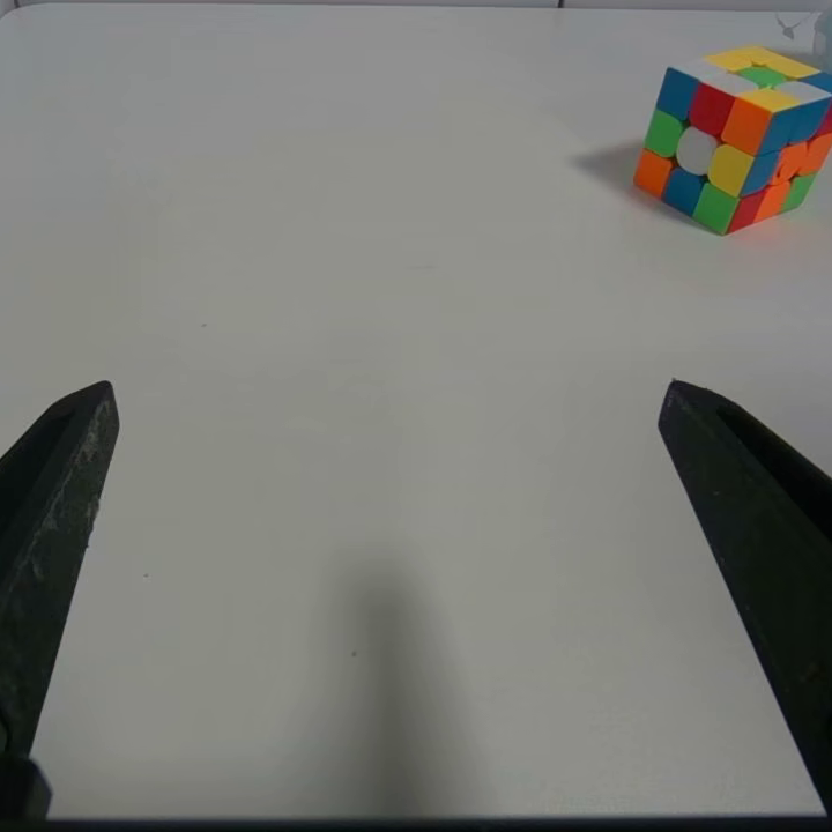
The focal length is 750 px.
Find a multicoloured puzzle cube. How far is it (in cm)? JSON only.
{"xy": [751, 108], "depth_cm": 28.9}
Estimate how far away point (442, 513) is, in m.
0.219
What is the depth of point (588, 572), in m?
0.205
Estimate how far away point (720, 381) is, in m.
0.257
